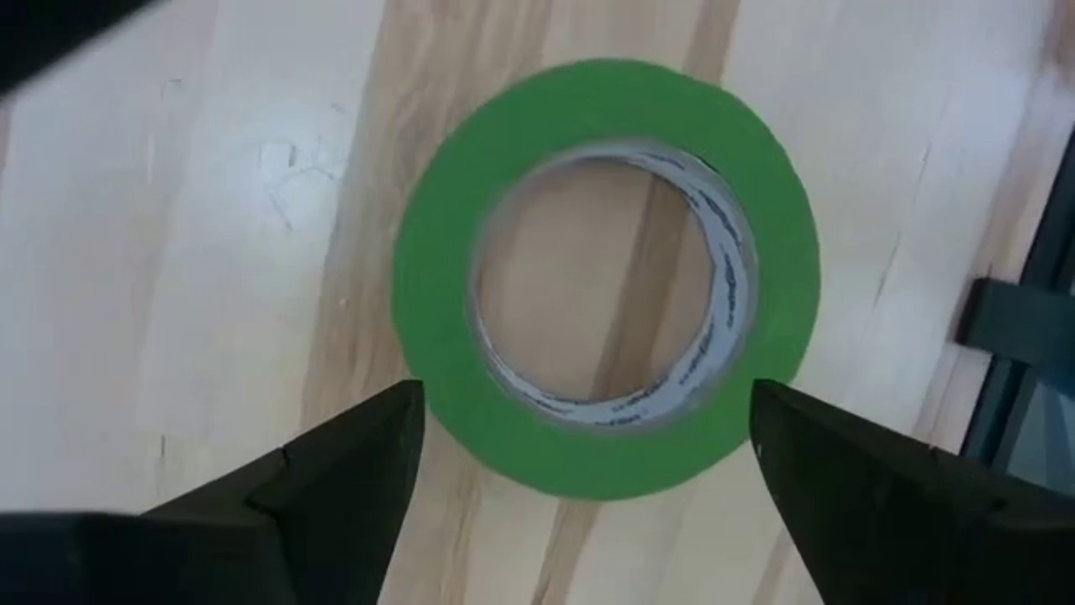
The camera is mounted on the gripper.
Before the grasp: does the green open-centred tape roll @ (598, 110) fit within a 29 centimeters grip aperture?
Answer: yes
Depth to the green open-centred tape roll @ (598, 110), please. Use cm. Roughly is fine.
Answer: approx. 16 centimeters
